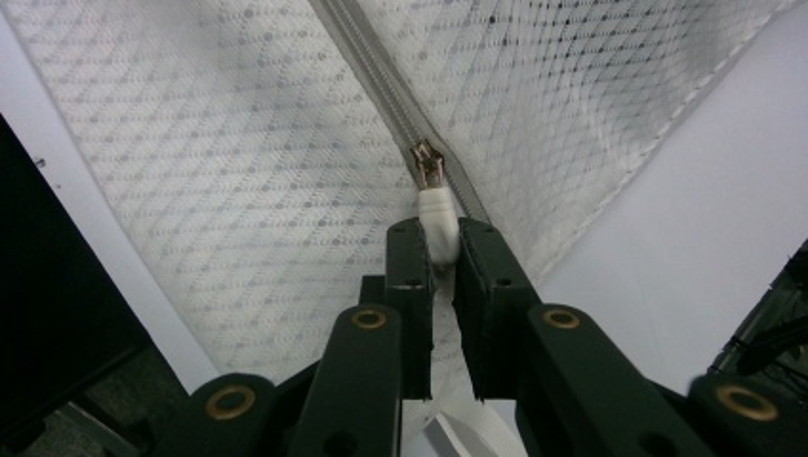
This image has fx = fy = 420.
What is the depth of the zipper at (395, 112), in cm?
13.3
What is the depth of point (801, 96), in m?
0.241
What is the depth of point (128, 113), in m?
0.127
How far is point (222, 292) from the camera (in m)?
0.130
